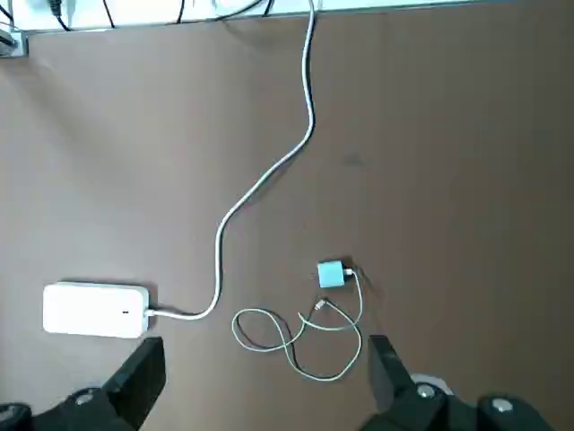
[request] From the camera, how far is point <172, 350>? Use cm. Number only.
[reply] 64.5
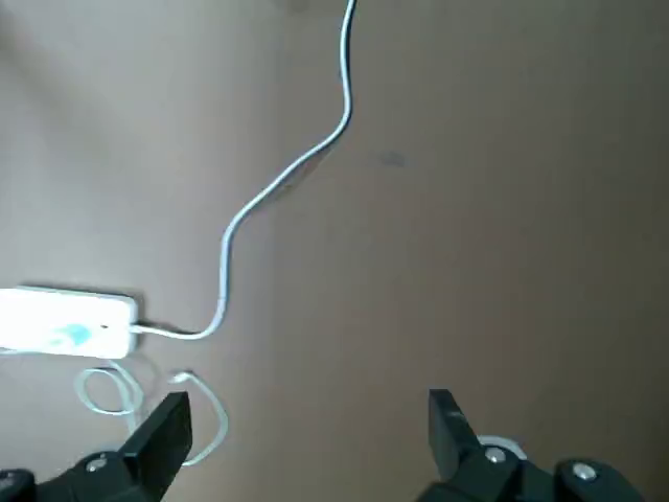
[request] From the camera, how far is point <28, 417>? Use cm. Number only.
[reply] 61.8
